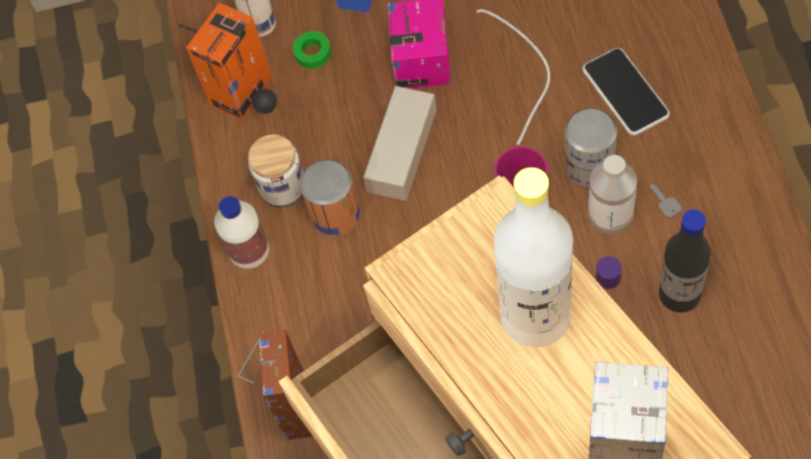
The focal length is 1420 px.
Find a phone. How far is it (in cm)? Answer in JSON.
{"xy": [625, 91], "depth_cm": 216.8}
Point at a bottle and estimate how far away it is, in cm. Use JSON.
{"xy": [241, 232], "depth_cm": 201.1}
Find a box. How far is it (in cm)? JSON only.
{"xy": [273, 371], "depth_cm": 182.9}
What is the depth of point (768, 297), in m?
2.00
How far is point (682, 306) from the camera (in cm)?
198.6
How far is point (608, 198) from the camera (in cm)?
197.9
